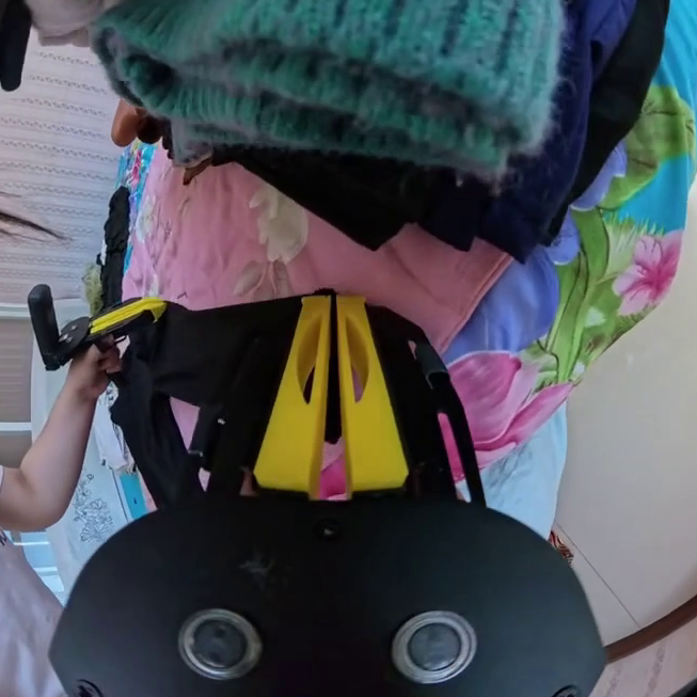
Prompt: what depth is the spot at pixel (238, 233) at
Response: Around 259 mm.

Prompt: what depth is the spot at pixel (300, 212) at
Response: Around 195 mm.

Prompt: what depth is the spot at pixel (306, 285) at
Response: Around 202 mm.

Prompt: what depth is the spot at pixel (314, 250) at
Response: Around 193 mm.

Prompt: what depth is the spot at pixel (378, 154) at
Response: Around 81 mm.

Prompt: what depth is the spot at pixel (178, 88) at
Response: Around 64 mm.

